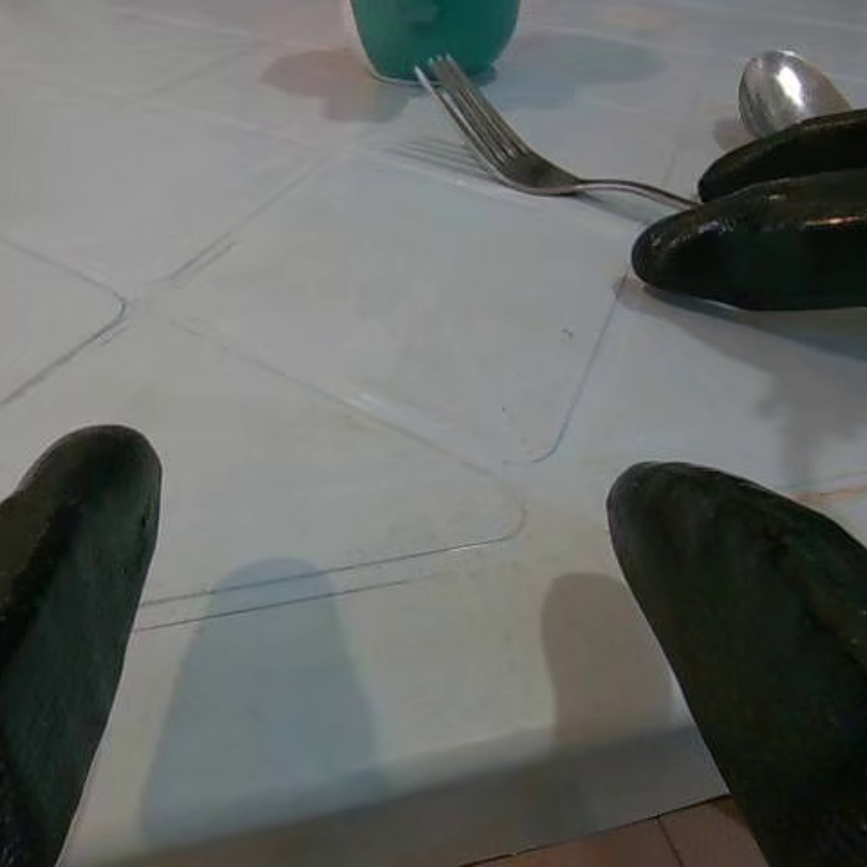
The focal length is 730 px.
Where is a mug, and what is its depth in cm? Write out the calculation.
Location: (398, 35)
Endpoints: (353, 40), (508, 40)
Size in pixels = 508 - 353 = 155 px
Actual size ~ 6.5 cm
Distance from the camera = focal length * actual size / size in pixels = 730 * 6.5 / 155 = 30.6 cm
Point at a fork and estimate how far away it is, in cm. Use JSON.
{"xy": [506, 154], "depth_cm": 24.7}
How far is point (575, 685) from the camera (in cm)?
11.3
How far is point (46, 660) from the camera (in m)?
0.065
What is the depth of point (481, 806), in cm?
10.7
